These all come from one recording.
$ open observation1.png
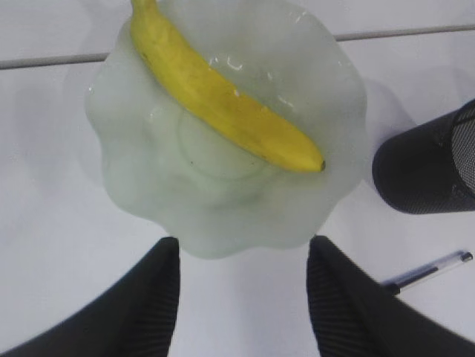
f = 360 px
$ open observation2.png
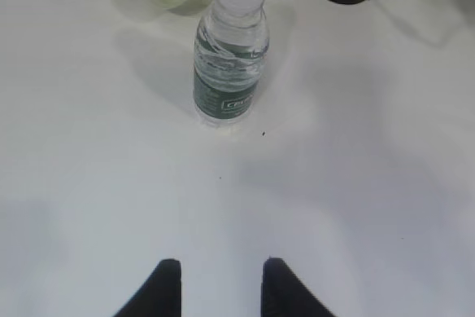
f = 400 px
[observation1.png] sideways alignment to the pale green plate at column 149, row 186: left 8 cm
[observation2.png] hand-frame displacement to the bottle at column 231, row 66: right 1 cm; up 4 cm; forward 22 cm
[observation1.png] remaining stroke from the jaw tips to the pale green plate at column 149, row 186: 18 cm
